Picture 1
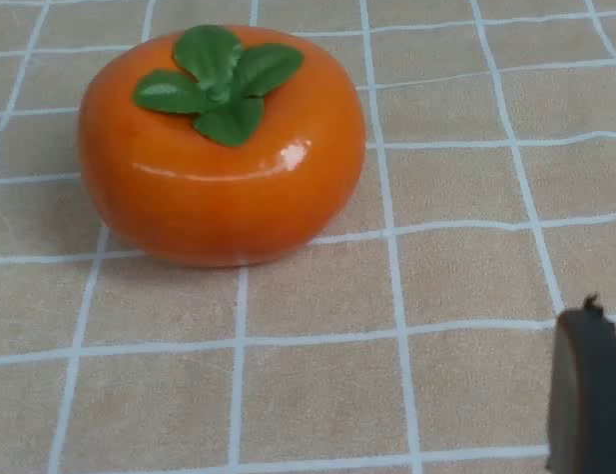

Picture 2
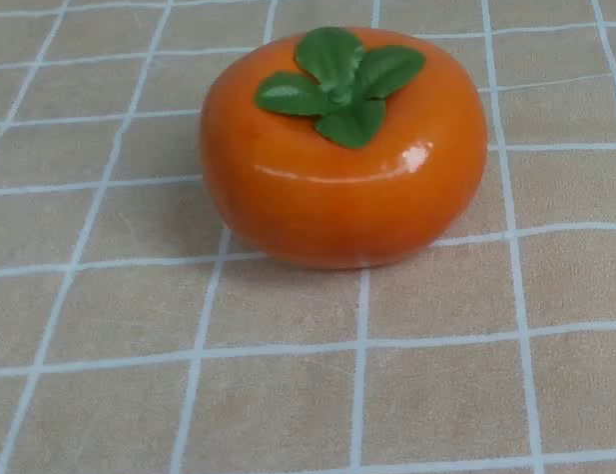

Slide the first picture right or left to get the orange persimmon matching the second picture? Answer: right
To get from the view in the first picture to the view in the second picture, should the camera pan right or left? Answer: left
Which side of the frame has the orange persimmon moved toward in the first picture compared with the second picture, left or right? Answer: left
